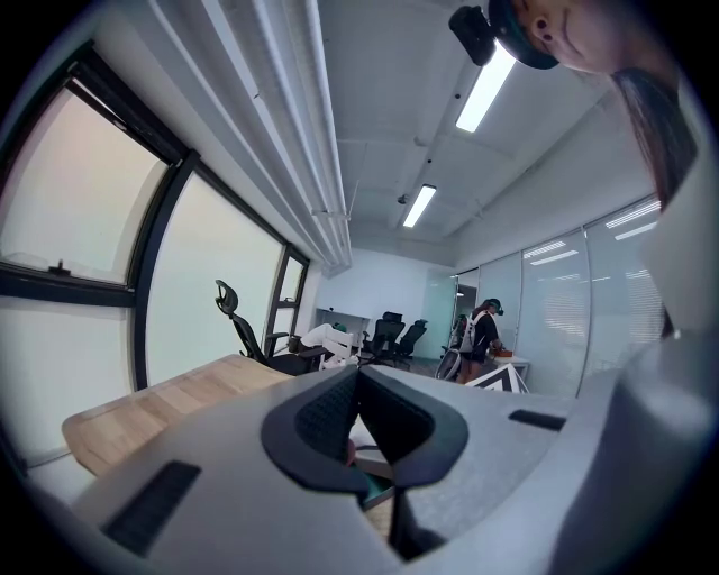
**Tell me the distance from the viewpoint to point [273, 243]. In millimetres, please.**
1997 mm

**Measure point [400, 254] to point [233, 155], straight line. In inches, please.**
155.5 in

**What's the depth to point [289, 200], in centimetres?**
151.1 cm

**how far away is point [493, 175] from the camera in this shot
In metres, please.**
2.031 m

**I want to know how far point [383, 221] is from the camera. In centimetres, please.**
425.9 cm

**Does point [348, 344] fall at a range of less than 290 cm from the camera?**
yes

